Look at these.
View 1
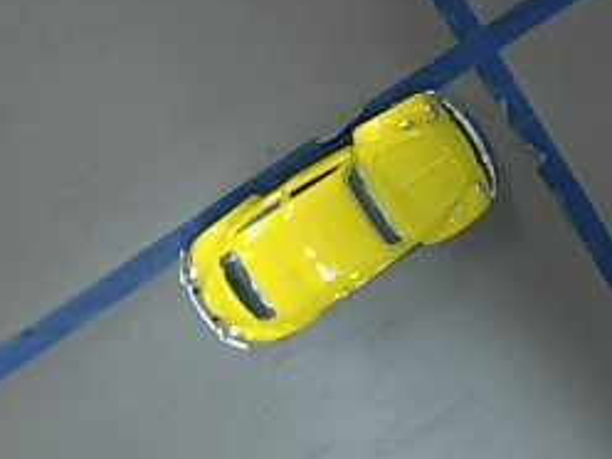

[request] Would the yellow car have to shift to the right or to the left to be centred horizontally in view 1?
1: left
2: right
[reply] 1: left
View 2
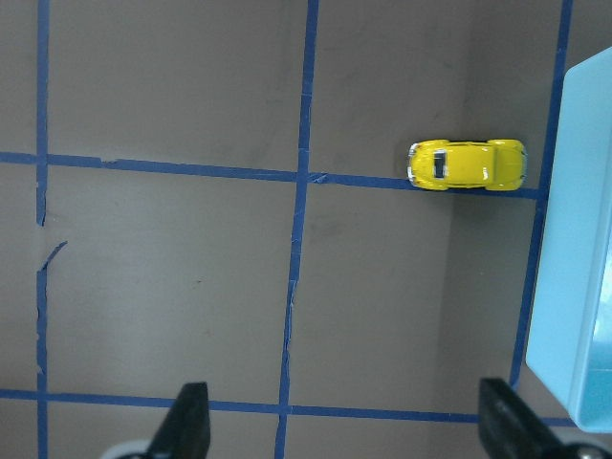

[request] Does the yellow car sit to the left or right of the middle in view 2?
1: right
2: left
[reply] 1: right
